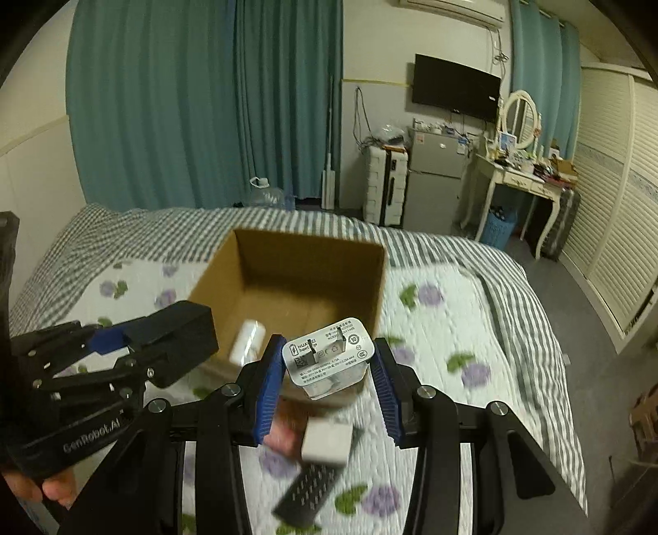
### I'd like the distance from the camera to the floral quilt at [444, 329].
The depth is 35.0 cm.

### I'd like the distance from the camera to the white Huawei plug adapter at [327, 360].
The depth is 10.4 cm.

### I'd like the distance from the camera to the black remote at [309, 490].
The depth is 20.5 cm.

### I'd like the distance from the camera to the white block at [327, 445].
The depth is 22.8 cm.

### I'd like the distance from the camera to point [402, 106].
The depth is 161.8 cm.

